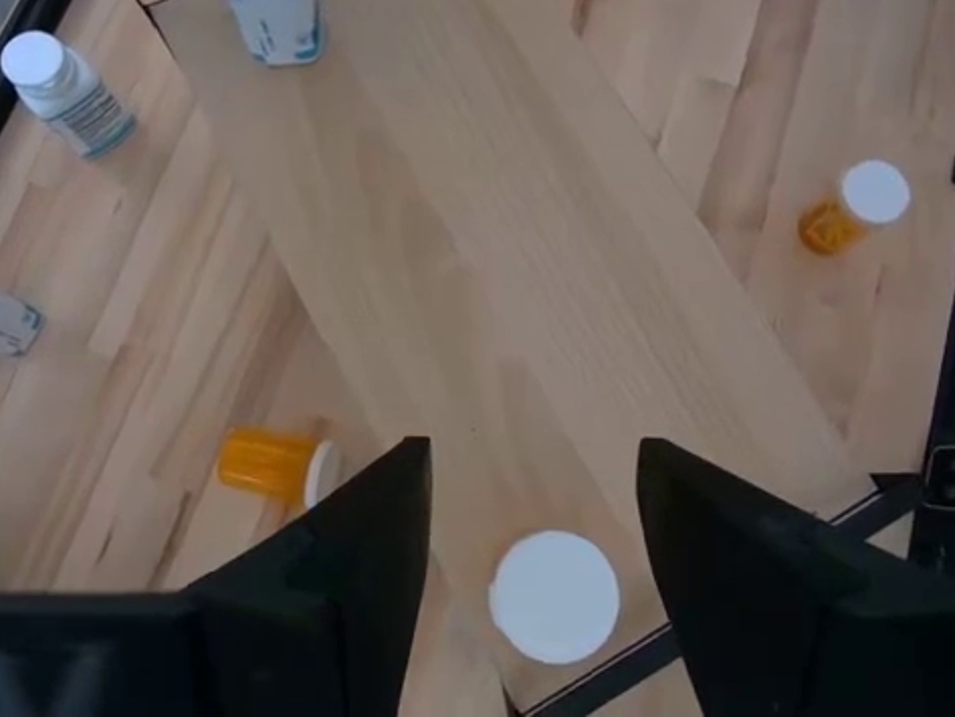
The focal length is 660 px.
Operator: If fog creeps into the image from the bottom edge, which of the white cap at (552, 592) or the white bottle at (63, 91) is swallowed first?
Robot: the white cap
Operator: Approaching the white bottle at (63, 91) to sweep it apart from the white cap at (552, 592): come at it from the left or right, in camera terms?
Robot: right
Operator: Hauling the white bottle at (63, 91) over to the white cap at (552, 592), which side of the white bottle at (63, 91) is the trailing side, left or right?
Robot: left
Operator: Cropping slivers off the image's upper edge, which object is lost sooner, the white bottle at (63, 91) or the white cap at (552, 592)?
Robot: the white bottle
